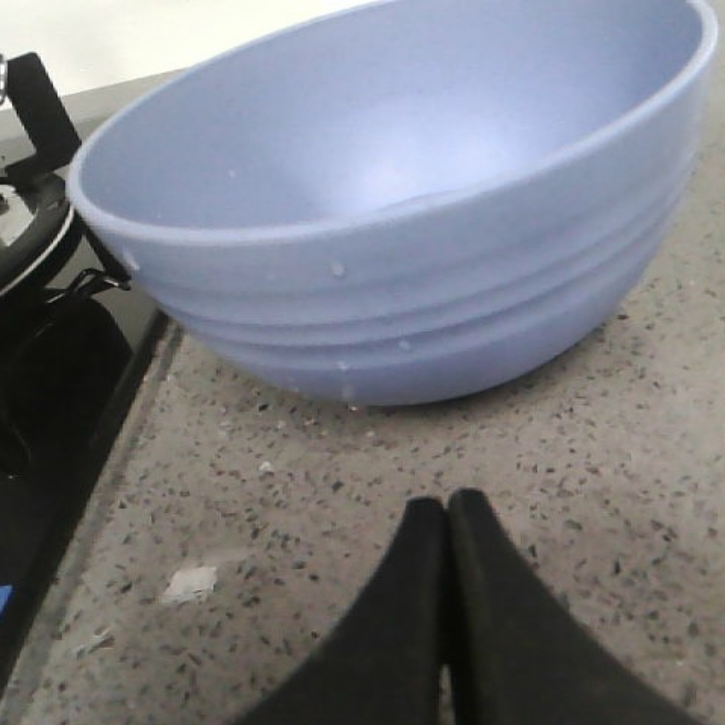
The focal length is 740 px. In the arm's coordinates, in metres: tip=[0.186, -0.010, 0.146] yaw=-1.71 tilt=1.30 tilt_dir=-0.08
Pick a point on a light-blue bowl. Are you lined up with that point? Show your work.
Light-blue bowl: at (380, 215)
Where the gripper would land if lowered straight down: (490, 656)
Gap right in the image ~ -0.002 m
Gap up in the image ~ 0.033 m
Image right, in the arm's axes = (cos(yaw), sin(yaw)) = (cos(-1.71), sin(-1.71)) = (-0.139, -0.990)
Image up, in the arm's axes = (-sin(yaw), cos(yaw)) = (0.990, -0.139)
Move = gap right * image right + gap up * image up = -0.002 * (-0.139, -0.990) + 0.033 * (0.990, -0.139) = (0.033, -0.003) m
Goal = tip + move = (0.186, -0.010) + (0.033, -0.003) = (0.219, -0.013) m
Length of the move = sqrt(0.033**2 + (-0.003)**2) = 0.033 m
Lined up (within 0.02 m)? 0.033 >= 0.02, so no
